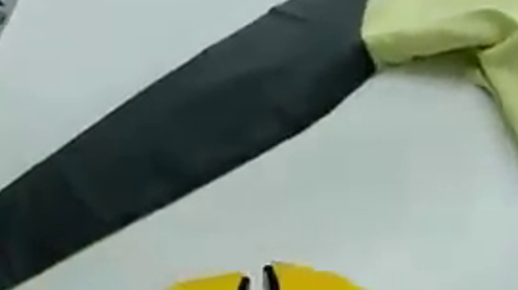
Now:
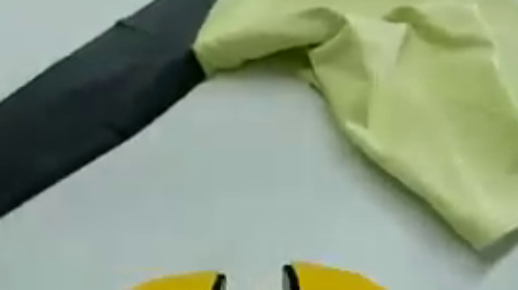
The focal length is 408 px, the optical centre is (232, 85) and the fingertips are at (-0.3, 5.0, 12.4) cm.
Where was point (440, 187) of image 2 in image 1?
out of view
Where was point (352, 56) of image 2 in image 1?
out of view
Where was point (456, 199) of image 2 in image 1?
out of view
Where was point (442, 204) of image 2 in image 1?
out of view
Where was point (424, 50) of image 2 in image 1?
out of view
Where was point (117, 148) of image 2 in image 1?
[293, 139]
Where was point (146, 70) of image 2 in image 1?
[313, 60]
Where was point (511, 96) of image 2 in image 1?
out of view
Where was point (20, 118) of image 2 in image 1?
[178, 101]
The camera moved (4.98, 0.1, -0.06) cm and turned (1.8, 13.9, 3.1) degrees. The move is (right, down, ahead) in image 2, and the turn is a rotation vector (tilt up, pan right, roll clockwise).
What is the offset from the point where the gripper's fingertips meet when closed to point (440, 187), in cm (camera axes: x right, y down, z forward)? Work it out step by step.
Same point in image 1: out of view, so can't triangulate
Estimated depth ≈ 18.0 cm
Right of the camera ≈ 10.4 cm
Down from the camera ≈ 5.1 cm
From the fingertips = (right, down, depth) - fingertips = (10.4, 5.1, 18.0) - (-0.3, 5.0, 12.4) = (10.7, 0.1, 5.6) cm
Would the fingertips close on that exact spot? no
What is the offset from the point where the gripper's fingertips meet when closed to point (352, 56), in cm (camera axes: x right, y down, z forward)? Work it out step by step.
Same point in image 1: out of view, so can't triangulate
Estimated depth ≈ 23.2 cm
Right of the camera ≈ 7.0 cm
Down from the camera ≈ -1.7 cm
From the fingertips = (right, down, depth) - fingertips = (7.0, -1.7, 23.2) - (-0.3, 5.0, 12.4) = (7.3, -6.7, 10.8) cm
Would the fingertips close on that exact spot? no
